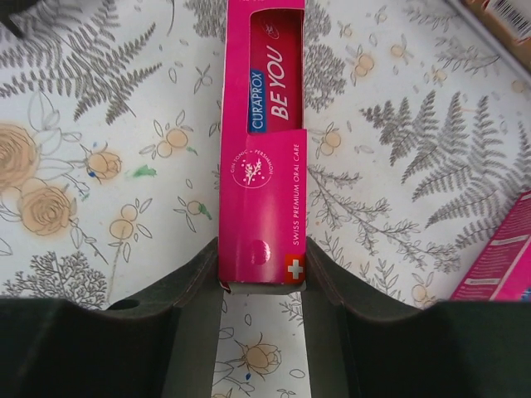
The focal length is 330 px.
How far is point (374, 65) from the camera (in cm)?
21.4
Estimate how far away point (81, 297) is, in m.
0.173
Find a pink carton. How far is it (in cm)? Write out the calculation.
Position in the image: (262, 167)
Edges: (221, 146), (306, 147)
Size in pixels = √((306 - 221)² + (147 - 146)²) = 85 px
Actual size ≈ 3.4 cm
Depth = focal length × actual size / size in pixels = 330 × 3.4 / 85 = 13.2 cm
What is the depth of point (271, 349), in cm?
17.8
